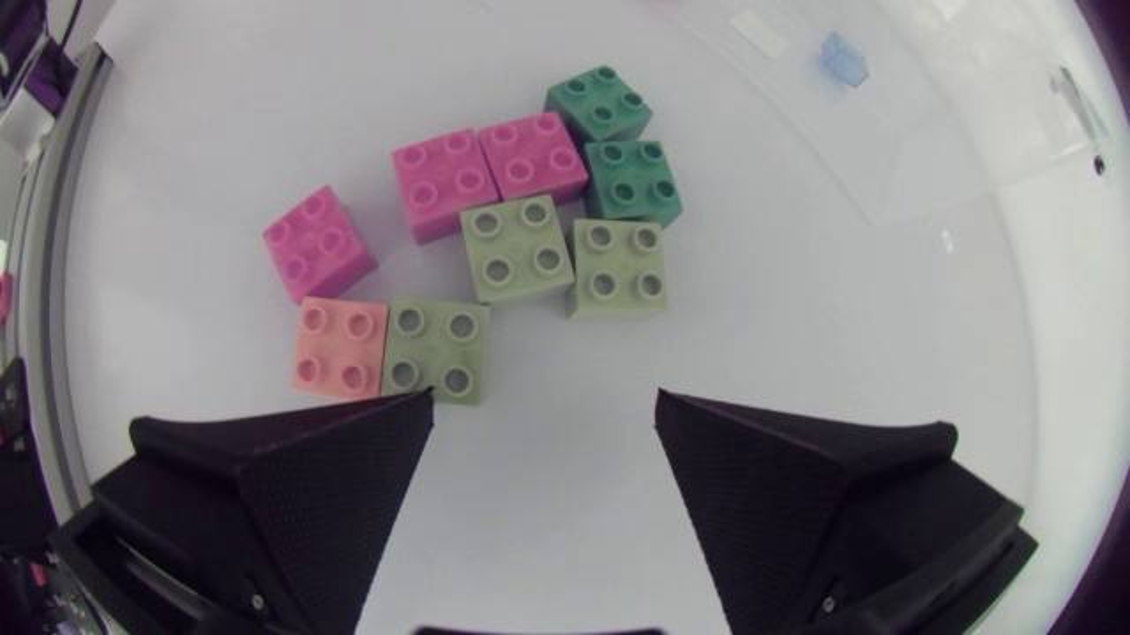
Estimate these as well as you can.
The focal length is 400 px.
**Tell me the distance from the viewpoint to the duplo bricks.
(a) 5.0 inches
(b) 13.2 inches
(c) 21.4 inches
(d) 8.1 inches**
a

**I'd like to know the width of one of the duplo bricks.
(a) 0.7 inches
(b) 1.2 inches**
b

